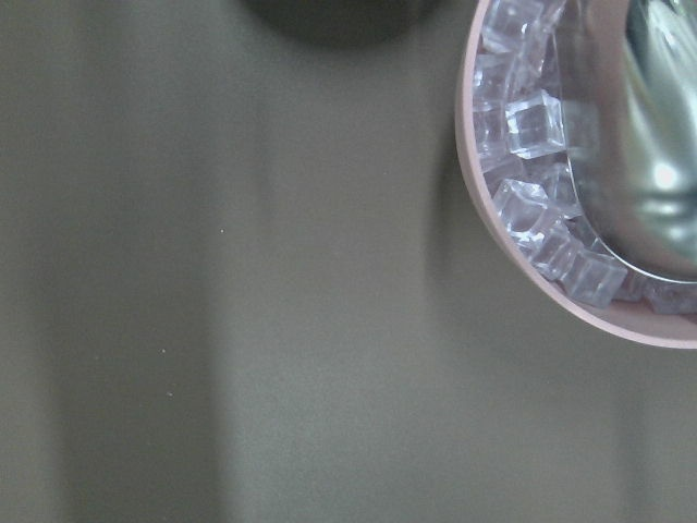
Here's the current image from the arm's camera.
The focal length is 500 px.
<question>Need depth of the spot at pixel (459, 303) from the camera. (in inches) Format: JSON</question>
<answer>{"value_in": 11.7}</answer>
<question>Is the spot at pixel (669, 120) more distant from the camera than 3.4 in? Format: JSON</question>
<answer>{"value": true}</answer>
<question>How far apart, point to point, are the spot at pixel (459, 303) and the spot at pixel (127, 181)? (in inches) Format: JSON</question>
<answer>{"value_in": 7.8}</answer>
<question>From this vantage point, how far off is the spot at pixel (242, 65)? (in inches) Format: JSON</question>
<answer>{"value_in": 10.8}</answer>
